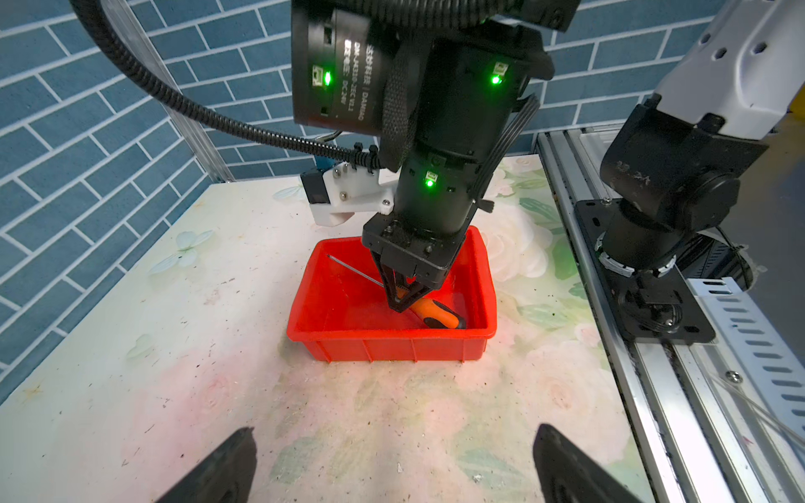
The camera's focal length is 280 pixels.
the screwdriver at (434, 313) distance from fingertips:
0.195 meters
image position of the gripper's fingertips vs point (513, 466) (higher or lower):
higher
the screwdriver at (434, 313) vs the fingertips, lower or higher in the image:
higher
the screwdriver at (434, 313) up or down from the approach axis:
down
